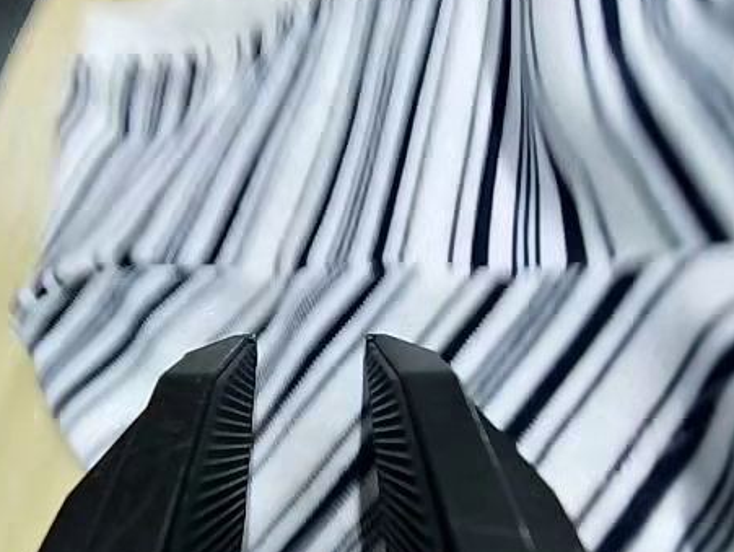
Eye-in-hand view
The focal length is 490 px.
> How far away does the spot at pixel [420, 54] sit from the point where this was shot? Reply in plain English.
It's 137 millimetres away.
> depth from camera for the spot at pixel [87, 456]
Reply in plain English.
About 96 millimetres from the camera.
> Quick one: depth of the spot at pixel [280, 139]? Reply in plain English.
132 millimetres or so.
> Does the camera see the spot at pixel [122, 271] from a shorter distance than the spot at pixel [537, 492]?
No
